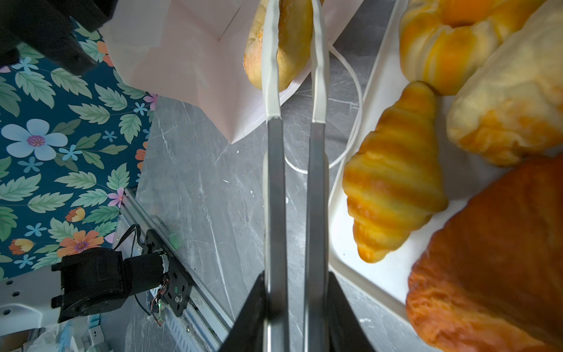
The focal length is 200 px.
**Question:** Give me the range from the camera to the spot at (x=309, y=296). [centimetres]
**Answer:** 7 cm

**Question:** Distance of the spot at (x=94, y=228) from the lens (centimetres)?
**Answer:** 57 cm

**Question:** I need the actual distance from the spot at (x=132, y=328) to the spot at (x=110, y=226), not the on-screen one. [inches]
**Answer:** 11 in

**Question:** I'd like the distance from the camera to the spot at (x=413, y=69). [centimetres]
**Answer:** 17 cm

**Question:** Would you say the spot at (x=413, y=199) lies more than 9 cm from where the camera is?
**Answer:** yes

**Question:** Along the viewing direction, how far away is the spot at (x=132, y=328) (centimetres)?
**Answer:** 47 cm

